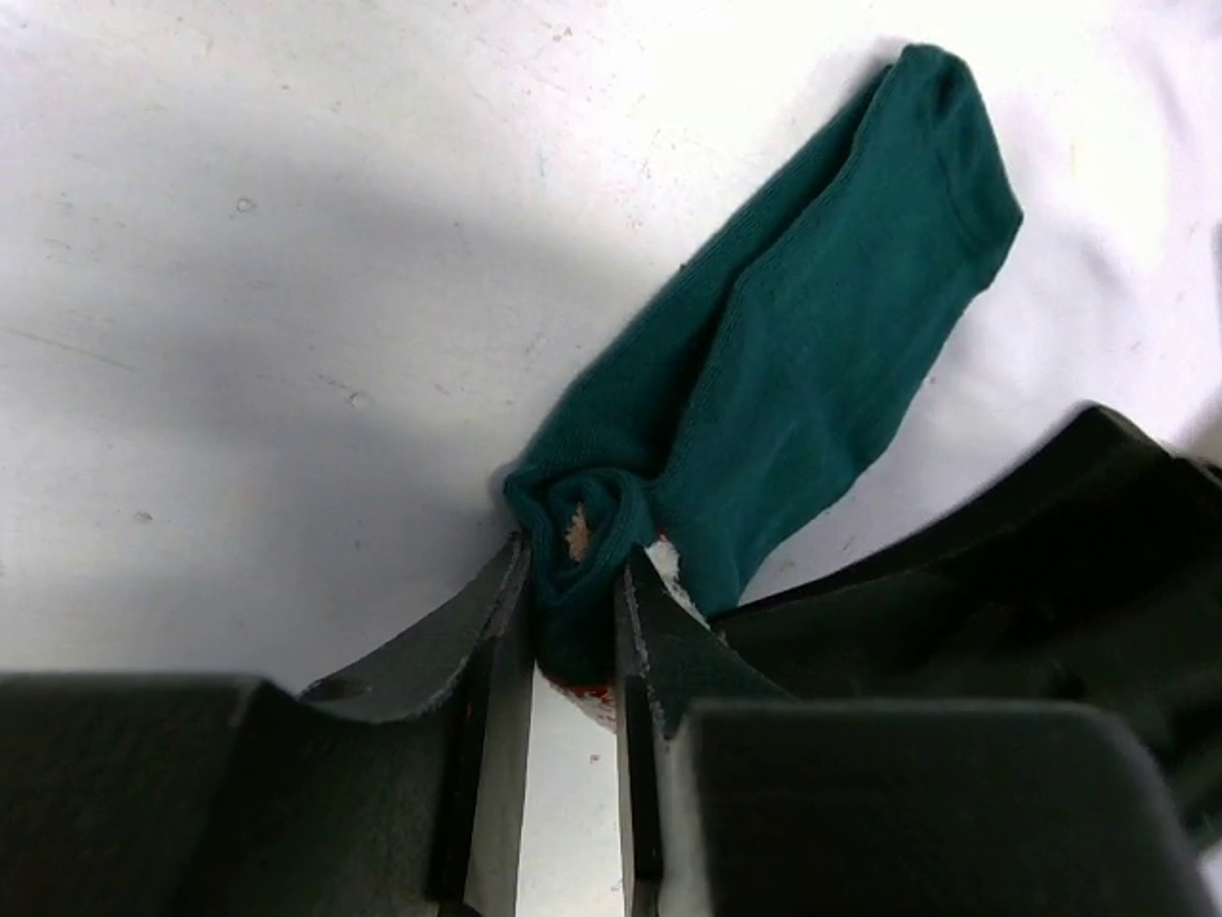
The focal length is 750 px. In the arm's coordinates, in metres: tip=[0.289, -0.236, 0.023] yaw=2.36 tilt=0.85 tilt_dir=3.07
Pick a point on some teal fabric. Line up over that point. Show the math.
Teal fabric: pixel (774, 363)
Spot straight below the gripper: (578, 552)
Error right in the picture ~ 0.062 m
Error up in the picture ~ 0.029 m
Picture right, in the arm's axes = (cos(yaw), sin(yaw)) = (cos(2.36), sin(2.36)) = (-0.710, 0.704)
Picture up, in the arm's axes = (-sin(yaw), cos(yaw)) = (-0.704, -0.710)
Move = error right * picture right + error up * picture up = 0.062 * (-0.710, 0.704) + 0.029 * (-0.704, -0.710) = (-0.064, 0.023) m
New position = tip + move = (0.289, -0.236) + (-0.064, 0.023) = (0.225, -0.213) m
Length of the move = sqrt((-0.064)**2 + 0.023**2) = 0.068 m
Lined up before the move (within 0.02 m)? 0.068 >= 0.02, so no
